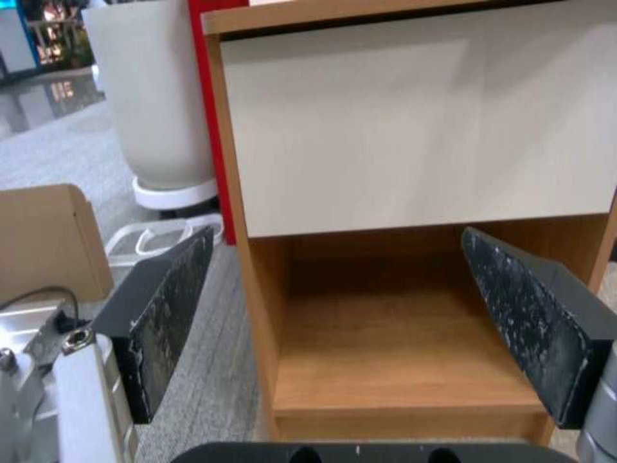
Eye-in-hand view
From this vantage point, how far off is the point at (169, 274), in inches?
3.8 inches
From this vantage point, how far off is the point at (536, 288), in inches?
3.4 inches
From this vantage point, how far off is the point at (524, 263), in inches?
3.6 inches
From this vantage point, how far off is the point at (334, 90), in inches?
10.7 inches
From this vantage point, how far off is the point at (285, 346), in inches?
19.9 inches
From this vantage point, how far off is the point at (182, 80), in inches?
33.7 inches
